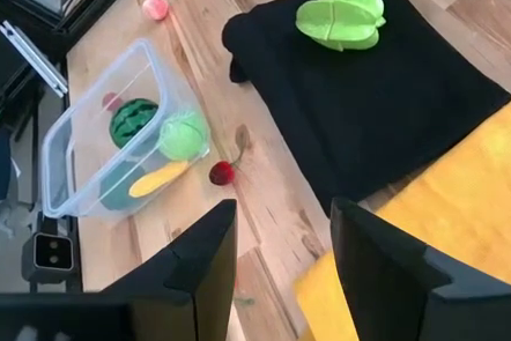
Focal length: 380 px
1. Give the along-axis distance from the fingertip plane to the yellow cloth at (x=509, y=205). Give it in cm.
9.0cm
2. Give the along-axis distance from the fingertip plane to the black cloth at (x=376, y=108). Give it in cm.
17.6cm
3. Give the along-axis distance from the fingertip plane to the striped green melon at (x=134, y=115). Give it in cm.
26.7cm
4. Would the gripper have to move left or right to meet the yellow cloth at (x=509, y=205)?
Right
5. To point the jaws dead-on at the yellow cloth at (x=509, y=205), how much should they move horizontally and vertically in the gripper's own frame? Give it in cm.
Right 13.4cm / down 4.8cm
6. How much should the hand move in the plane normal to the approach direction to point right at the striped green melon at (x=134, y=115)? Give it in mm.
Left 130mm / down 44mm
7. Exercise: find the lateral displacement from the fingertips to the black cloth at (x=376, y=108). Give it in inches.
Right 3.2in
